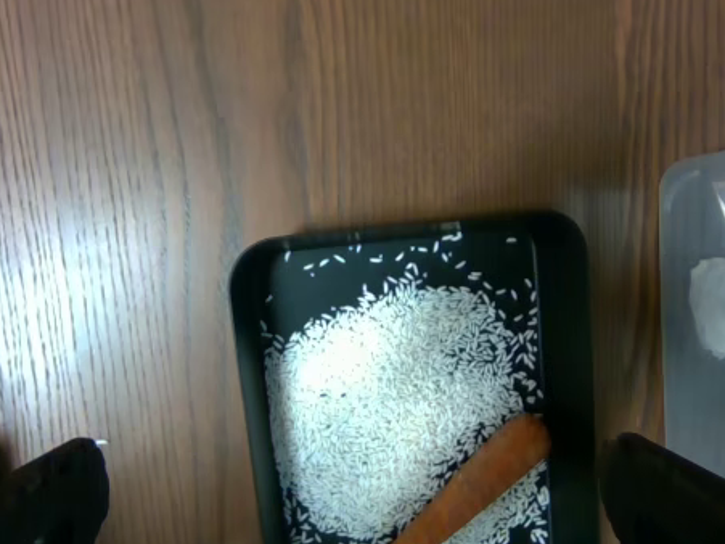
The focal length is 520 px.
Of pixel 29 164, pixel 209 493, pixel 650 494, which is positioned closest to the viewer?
pixel 650 494

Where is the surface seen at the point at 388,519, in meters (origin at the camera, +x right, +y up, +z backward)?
(0.016, -0.151, -0.317)

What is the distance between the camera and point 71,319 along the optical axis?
0.936 feet

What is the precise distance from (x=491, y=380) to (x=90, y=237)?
0.245m

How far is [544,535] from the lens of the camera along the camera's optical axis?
1.096ft

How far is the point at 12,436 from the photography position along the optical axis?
0.287 meters

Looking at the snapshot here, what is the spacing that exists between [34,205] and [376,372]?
0.694ft

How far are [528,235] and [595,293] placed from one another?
0.193 feet

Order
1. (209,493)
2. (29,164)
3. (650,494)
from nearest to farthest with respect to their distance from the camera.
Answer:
(650,494), (29,164), (209,493)

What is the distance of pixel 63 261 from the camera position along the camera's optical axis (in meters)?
0.282

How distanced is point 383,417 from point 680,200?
0.221 metres

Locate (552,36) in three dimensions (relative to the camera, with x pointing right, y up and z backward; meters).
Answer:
(0.110, 0.137, -0.306)

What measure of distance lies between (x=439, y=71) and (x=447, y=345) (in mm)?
158

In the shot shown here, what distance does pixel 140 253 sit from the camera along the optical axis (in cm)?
28.7

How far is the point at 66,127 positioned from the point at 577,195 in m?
0.293

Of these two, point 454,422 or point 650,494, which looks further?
point 454,422

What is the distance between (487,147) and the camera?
0.307m

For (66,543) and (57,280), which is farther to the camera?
(57,280)

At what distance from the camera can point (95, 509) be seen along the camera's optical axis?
92 mm

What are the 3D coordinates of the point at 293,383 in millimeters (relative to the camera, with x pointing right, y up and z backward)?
(-40, -65, -303)

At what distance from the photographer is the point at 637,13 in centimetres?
31.2

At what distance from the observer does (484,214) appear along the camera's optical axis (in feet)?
1.017

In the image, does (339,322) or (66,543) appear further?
(339,322)
